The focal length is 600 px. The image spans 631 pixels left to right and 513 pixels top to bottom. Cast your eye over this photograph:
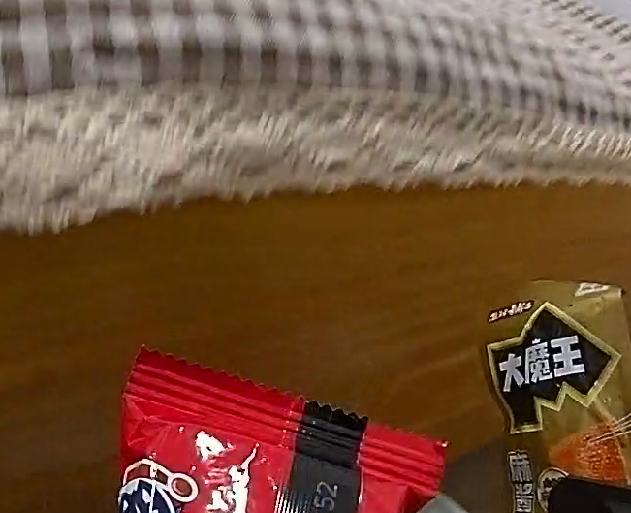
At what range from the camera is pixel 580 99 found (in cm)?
27.7

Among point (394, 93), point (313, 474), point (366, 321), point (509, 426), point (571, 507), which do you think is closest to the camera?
point (313, 474)

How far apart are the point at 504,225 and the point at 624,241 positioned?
168 mm

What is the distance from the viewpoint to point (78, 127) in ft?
0.490

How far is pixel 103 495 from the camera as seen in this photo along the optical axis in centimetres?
25.8

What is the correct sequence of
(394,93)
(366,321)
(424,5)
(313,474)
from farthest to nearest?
(366,321) > (424,5) > (394,93) > (313,474)

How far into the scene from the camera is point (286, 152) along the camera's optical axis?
190 mm

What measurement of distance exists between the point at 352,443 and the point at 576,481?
0.089 meters

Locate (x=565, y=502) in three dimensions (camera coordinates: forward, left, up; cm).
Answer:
(16.0, -7.9, -7.0)

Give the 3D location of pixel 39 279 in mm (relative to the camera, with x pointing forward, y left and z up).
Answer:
(164, 81, -4)

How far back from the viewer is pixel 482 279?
315 mm

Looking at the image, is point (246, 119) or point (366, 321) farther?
point (366, 321)

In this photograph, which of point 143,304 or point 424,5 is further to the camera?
point 424,5

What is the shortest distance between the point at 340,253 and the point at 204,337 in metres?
0.062

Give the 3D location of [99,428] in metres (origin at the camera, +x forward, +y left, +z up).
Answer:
(0.225, 0.088, -0.068)

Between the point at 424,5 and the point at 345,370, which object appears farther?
the point at 345,370

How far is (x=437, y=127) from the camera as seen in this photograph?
0.226 metres

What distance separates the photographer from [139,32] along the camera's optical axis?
0.158m

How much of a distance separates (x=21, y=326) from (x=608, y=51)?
15.32 inches

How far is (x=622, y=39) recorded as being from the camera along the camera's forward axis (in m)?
0.550

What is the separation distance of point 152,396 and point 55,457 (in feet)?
0.458

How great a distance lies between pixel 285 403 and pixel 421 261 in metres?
0.163

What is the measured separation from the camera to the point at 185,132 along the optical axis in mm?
168
